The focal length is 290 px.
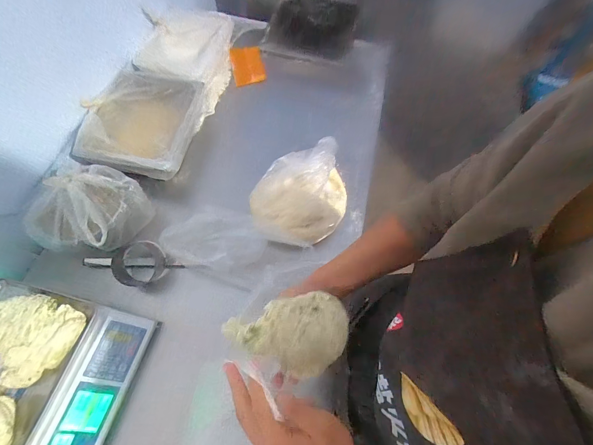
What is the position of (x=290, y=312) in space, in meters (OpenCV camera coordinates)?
(-0.008, 0.123, 0.391)

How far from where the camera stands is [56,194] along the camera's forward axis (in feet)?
1.990

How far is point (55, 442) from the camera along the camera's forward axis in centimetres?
51.9

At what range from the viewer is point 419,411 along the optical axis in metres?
0.314

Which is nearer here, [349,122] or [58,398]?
[58,398]

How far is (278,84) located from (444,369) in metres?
1.071

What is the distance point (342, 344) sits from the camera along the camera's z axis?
392 mm

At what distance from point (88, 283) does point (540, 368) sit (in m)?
0.907

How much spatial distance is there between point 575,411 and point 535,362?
0.088ft

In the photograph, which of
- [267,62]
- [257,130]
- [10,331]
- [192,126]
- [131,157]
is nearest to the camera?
[10,331]

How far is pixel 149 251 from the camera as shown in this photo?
28.05 inches

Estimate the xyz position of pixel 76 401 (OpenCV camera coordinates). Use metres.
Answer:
(-0.421, 0.343, 0.547)

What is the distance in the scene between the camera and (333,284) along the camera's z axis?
0.530 meters

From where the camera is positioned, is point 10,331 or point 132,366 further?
point 132,366

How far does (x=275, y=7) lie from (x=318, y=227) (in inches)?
56.63

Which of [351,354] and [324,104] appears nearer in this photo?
[351,354]

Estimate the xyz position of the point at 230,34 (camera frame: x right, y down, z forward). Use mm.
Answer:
(-248, -703, 1068)

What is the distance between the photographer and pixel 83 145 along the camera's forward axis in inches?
29.23

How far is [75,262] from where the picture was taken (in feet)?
2.385

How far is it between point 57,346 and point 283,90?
3.354 ft

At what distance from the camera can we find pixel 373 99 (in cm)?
109.1

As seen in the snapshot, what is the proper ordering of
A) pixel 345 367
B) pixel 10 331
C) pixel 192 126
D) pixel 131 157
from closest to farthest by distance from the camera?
pixel 345 367 < pixel 10 331 < pixel 131 157 < pixel 192 126

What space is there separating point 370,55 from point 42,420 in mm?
1477
